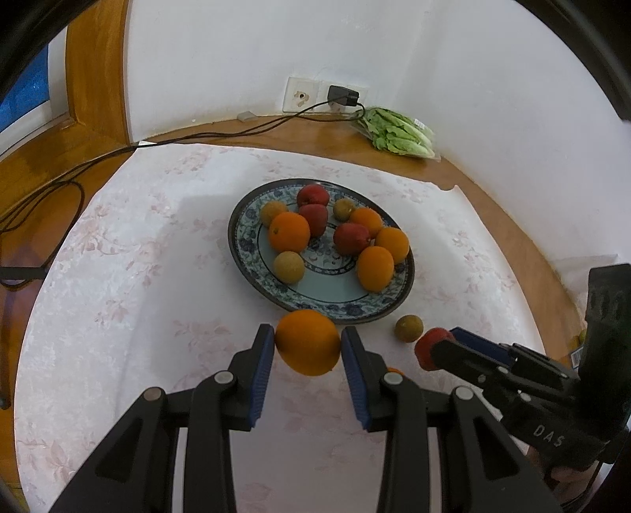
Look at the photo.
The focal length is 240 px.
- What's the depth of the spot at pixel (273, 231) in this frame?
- I'd say 0.190m.
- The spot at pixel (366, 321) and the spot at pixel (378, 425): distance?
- Looks like 0.104m.
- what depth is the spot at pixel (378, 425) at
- Around 0.065m.
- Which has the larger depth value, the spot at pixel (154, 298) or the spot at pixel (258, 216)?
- Probably the spot at pixel (258, 216).
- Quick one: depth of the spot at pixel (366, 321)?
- It's about 0.167m away.
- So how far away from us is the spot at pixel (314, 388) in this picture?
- The spot at pixel (314, 388) sits about 0.149m away.
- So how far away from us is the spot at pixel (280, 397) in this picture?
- That's 0.141m.
